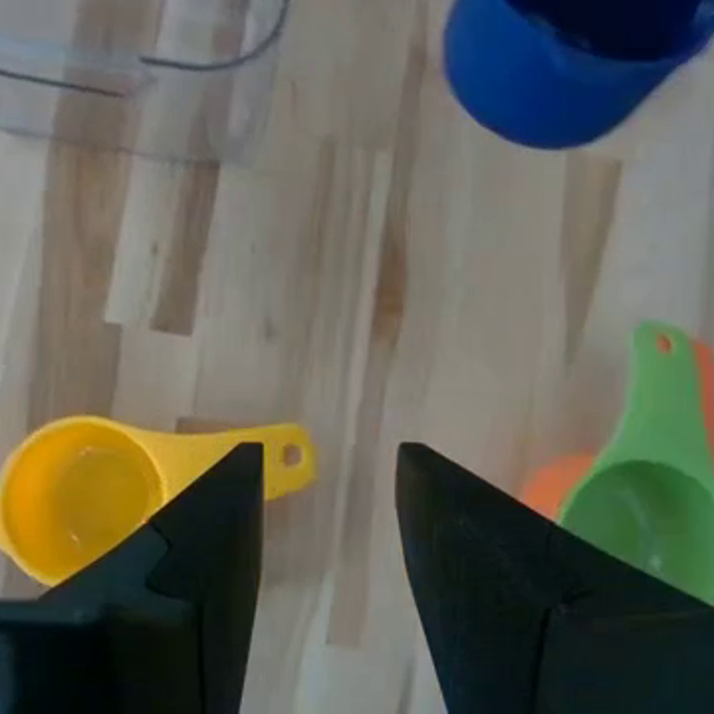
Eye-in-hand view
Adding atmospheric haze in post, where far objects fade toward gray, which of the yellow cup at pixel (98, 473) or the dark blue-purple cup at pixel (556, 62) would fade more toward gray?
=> The yellow cup.
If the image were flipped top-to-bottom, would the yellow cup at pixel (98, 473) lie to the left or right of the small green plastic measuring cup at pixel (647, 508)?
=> Left.
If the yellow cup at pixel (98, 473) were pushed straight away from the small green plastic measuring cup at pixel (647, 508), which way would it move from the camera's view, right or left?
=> Left.
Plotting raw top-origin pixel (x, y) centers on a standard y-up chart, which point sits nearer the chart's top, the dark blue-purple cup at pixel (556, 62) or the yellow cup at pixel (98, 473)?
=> The yellow cup.
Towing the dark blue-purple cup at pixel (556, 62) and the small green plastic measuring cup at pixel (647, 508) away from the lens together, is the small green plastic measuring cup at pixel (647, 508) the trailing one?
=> No.
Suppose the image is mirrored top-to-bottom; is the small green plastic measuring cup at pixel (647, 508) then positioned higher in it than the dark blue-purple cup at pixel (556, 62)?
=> Yes.
